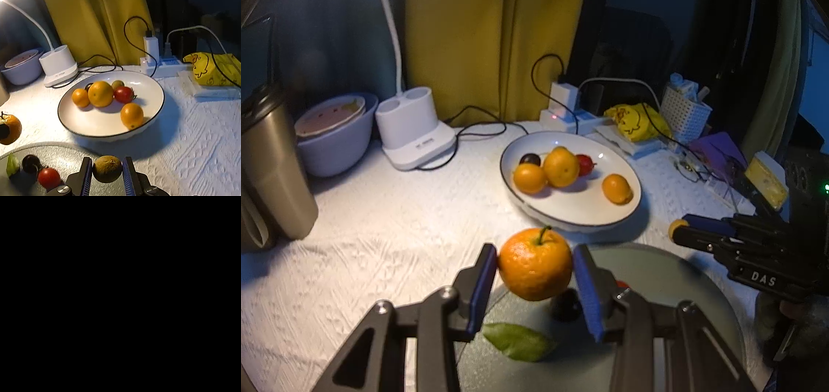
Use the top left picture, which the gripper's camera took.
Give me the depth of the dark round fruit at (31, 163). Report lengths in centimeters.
Roughly 15.8 centimeters from the viewpoint.
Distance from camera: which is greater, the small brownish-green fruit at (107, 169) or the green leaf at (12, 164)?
The green leaf is the farther one.
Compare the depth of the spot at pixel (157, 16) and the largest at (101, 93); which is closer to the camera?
The largest at (101, 93) is closest.
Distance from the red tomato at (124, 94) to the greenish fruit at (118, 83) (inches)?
Just about 1.4 inches.
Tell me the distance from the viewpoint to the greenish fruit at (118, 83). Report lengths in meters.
0.274 meters or so.
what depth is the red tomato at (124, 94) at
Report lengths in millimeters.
Its depth is about 247 millimeters.
